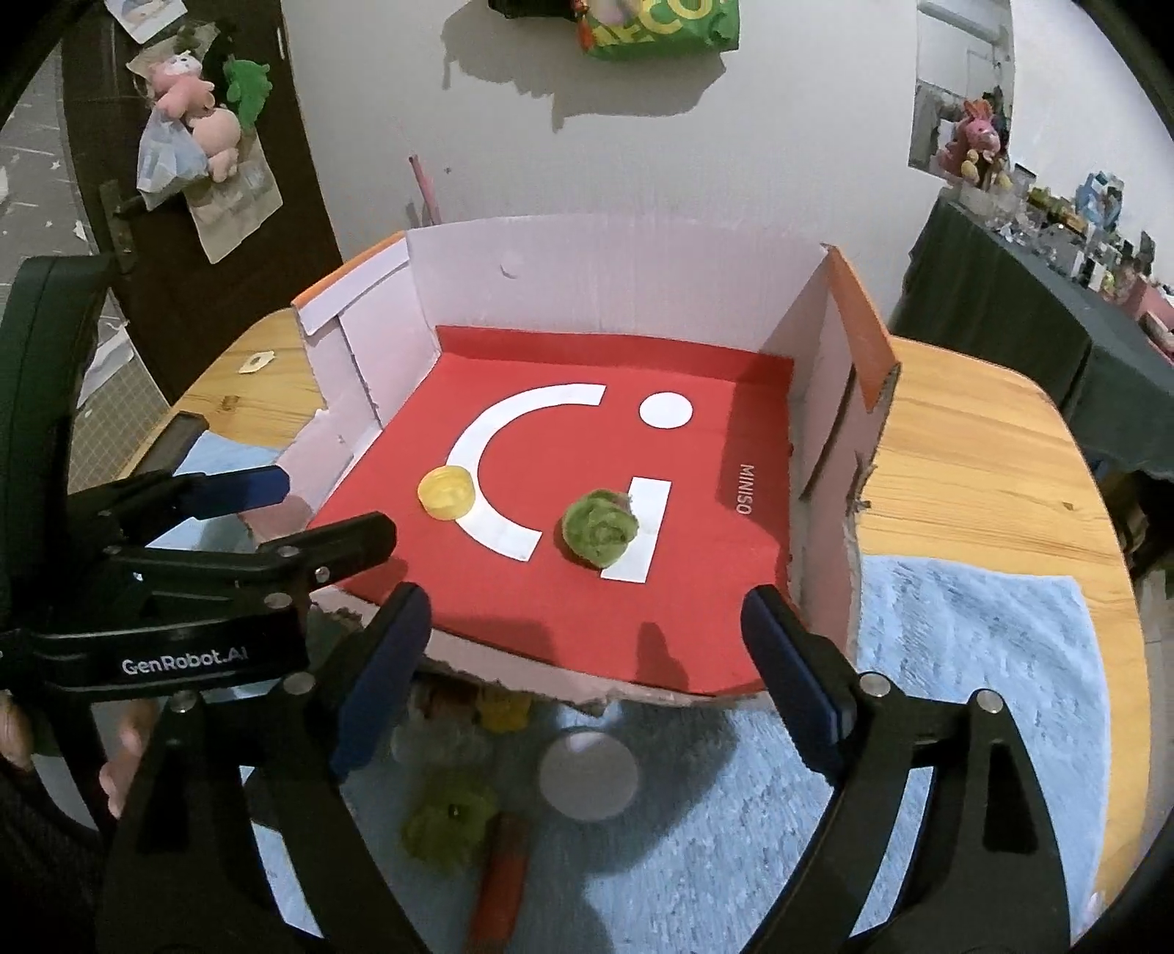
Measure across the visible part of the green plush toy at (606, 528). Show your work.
Real size ~ 3.1 cm
Edges: (572, 504), (628, 544)
Size in the image = sqrt((628 - 572)**2 + (544 - 504)**2) = 69 px
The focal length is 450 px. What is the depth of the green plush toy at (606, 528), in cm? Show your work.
Distance = focal length * real size / size in the image = 450 * 3.1 / 69 = 20.2 cm
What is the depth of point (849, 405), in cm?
17.0
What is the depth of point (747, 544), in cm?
20.2
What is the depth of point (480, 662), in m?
0.149
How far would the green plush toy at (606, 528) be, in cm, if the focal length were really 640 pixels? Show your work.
Distance = focal length * real size / size in the image = 640 * 3.1 / 69 = 28.8 cm
